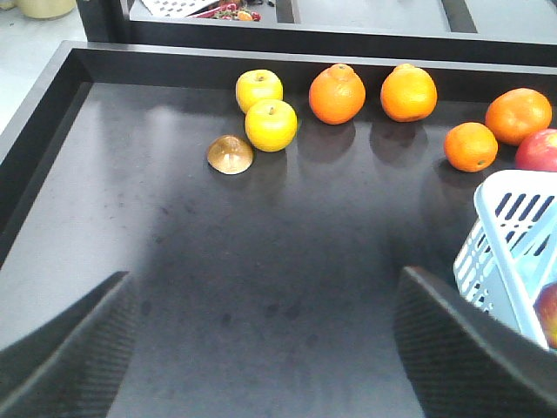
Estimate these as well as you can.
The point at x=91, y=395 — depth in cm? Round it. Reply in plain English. The point at x=91, y=395 is at a depth of 9 cm.
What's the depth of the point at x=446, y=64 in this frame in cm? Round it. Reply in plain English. The distance between the camera and the point at x=446, y=64 comes out to 75 cm.
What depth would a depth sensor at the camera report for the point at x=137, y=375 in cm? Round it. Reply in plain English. The scene depth at the point at x=137, y=375 is 45 cm.
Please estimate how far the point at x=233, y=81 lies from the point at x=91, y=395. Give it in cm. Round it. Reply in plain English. The distance separating the point at x=233, y=81 and the point at x=91, y=395 is roughly 72 cm.
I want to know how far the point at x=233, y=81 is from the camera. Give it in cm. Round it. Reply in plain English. The scene depth at the point at x=233, y=81 is 77 cm.
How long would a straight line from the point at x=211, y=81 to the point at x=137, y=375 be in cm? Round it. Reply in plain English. The vector from the point at x=211, y=81 to the point at x=137, y=375 has a length of 50 cm.
